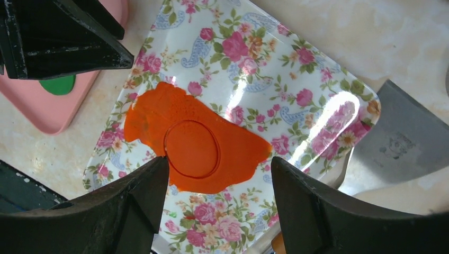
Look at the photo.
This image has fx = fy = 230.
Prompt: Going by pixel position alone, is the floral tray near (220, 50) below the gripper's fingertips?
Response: No.

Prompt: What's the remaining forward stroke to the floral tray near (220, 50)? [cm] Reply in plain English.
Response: The fingertips would draw even with the floral tray near (220, 50) after a forward move of 11.9 cm.

